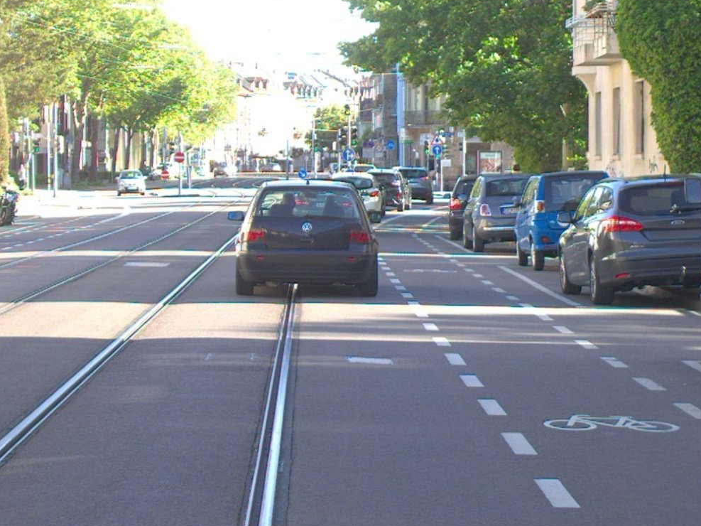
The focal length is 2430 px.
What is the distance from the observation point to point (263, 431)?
14535 millimetres

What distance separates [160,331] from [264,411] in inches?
305

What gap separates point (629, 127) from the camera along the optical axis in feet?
187

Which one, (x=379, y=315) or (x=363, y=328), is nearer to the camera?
(x=363, y=328)

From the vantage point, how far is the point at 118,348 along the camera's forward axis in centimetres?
2104

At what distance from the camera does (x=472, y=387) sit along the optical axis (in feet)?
58.2

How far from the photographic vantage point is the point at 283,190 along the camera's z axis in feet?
93.5

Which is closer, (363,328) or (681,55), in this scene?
(363,328)

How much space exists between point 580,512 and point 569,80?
5050 centimetres

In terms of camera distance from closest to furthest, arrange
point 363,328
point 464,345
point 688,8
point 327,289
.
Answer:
point 464,345 → point 363,328 → point 327,289 → point 688,8

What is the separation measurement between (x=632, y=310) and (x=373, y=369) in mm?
9585

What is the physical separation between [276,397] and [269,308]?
10.2m

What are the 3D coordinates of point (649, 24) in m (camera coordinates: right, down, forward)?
(5.64, -4.46, 45.80)

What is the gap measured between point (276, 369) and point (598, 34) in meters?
42.1

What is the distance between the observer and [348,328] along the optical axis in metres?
24.0

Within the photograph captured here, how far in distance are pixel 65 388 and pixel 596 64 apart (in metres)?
40.0

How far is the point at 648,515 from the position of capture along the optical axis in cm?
1124

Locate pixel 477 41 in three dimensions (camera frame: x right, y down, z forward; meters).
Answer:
(3.34, -5.78, 63.91)

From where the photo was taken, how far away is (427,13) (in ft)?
211

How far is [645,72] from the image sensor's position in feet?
178

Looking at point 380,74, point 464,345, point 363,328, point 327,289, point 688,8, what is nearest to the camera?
point 464,345

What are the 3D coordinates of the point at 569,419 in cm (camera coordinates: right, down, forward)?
(138, 98, 1544)

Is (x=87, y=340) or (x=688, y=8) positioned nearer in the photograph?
(x=87, y=340)
